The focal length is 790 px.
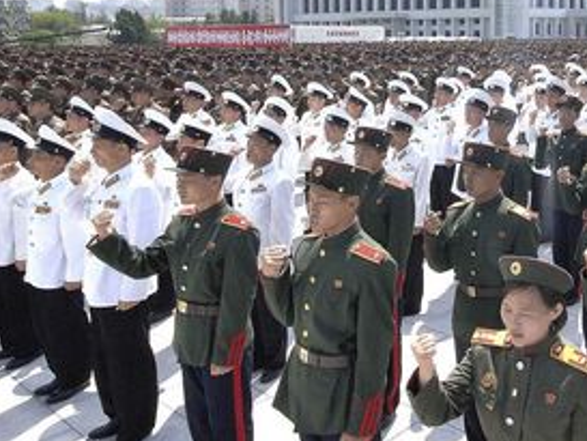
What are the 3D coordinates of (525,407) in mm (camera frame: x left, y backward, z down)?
(-738, -2463, 595)

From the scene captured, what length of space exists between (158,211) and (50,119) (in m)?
3.86

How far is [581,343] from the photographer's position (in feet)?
19.7

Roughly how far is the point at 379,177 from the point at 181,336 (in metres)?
2.00

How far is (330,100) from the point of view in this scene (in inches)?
379

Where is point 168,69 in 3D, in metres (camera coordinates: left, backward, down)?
(2.55, -16.75, -3.11)

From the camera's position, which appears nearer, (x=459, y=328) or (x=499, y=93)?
(x=459, y=328)

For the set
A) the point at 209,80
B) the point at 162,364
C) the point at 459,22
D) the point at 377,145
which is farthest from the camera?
the point at 459,22

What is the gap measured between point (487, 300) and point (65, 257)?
272cm

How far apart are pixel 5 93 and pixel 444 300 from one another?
5115 mm

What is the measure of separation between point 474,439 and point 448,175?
4.62 metres

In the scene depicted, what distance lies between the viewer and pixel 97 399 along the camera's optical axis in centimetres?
562

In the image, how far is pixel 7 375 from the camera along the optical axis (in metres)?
6.13

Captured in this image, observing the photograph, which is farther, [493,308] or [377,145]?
[377,145]

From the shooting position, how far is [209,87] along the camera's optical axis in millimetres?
13731

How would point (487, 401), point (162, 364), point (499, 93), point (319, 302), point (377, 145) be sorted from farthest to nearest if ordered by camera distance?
point (499, 93)
point (162, 364)
point (377, 145)
point (319, 302)
point (487, 401)

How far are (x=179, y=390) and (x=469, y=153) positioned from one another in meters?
2.82

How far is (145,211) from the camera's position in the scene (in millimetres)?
4763

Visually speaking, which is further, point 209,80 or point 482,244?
point 209,80

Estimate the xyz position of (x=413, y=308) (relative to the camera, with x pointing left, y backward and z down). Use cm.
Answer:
(-105, -680, 76)

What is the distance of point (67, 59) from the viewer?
2222cm

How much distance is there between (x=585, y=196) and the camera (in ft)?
17.9

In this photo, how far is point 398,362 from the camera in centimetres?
467
